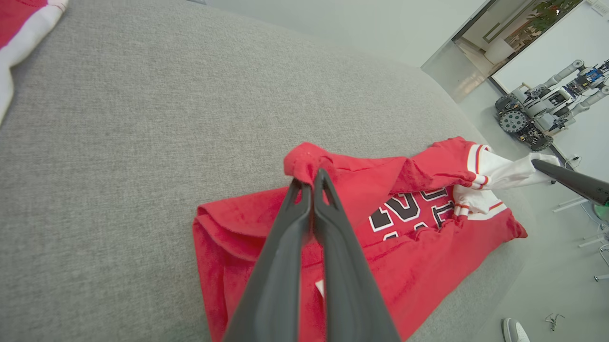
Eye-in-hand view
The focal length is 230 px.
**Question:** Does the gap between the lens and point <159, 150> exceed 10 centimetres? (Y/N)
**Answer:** Y

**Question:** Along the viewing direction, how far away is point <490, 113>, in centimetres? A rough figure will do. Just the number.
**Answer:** 244

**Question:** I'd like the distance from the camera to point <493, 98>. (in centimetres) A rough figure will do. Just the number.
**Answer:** 294

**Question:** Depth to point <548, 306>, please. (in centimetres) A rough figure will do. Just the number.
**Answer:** 94

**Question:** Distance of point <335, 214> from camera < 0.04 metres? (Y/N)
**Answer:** N

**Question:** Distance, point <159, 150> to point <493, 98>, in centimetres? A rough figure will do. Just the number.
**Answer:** 388

